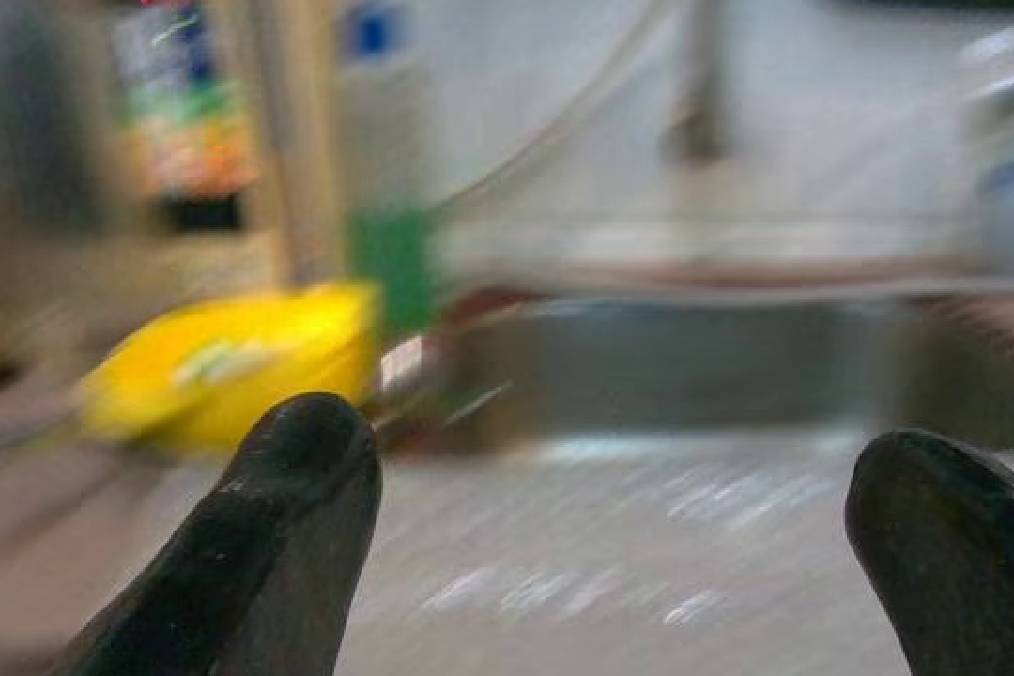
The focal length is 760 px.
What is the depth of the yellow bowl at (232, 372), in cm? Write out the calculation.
Actual span: about 13.1 cm
Endpoints: (79, 395), (378, 352)
Apparent span = sqrt((378 - 79)^2 + (395 - 352)^2) = 302 px
Distance = focal length * actual span / apparent span = 760 * 13.1 / 302 = 33.0 cm
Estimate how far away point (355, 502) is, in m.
0.09
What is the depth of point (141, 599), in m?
0.06
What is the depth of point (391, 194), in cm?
48.5
